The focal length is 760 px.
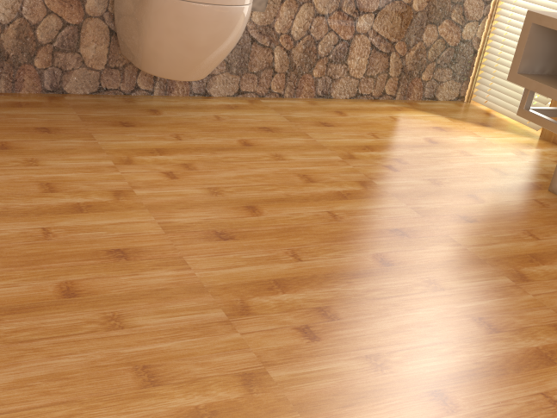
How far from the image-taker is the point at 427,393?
154 centimetres

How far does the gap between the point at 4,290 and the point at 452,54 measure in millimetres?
2600

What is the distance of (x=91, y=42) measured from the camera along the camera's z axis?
9.00 ft

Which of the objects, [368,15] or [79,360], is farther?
[368,15]

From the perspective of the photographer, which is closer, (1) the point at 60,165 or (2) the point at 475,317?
(2) the point at 475,317

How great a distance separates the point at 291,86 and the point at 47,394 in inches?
84.8

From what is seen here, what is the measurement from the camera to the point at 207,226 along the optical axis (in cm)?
203

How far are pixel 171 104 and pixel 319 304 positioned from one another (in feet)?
4.62

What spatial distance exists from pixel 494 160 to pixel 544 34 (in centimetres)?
50

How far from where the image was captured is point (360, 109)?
11.0 ft

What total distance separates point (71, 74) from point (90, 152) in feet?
1.83

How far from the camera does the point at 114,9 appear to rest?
2.71 m

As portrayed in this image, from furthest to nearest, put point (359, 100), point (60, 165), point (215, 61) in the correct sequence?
point (359, 100)
point (215, 61)
point (60, 165)

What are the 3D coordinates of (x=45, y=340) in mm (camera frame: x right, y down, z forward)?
(-447, 251, 1450)

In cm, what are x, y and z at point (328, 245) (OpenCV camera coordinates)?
(13, 10, 206)

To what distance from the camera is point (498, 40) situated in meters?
3.59

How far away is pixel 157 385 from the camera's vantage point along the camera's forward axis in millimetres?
1397

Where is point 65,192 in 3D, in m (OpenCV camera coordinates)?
(-0.58, -0.04, 2.05)

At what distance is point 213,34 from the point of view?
2.43 m

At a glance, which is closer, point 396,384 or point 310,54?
point 396,384

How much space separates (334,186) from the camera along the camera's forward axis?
2.45 metres

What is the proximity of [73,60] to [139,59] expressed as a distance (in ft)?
0.98

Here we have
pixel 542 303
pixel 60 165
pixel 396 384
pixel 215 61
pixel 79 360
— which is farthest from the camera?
pixel 215 61
